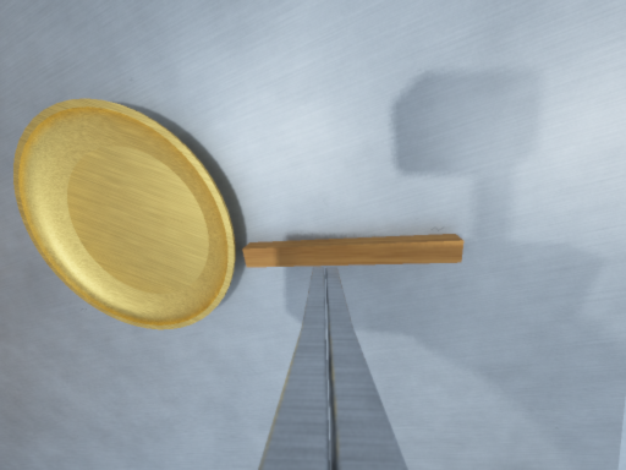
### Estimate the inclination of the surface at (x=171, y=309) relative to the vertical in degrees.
68 deg.

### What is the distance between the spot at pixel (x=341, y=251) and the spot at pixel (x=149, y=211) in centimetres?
14 cm.

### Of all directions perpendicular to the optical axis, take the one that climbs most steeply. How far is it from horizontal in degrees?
22 deg.

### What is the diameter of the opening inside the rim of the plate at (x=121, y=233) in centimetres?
16 cm.

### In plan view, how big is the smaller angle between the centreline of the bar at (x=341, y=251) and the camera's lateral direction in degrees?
6 deg.

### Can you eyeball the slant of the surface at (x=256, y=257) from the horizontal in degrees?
0 deg.

